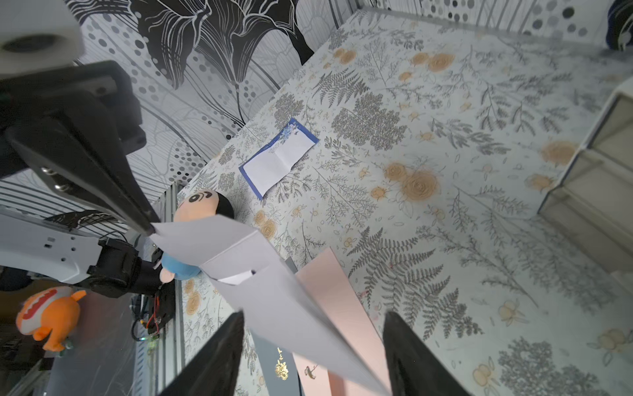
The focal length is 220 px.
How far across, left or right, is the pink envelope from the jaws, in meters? Roughly 0.010 metres right.
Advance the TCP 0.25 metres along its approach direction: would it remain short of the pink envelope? no
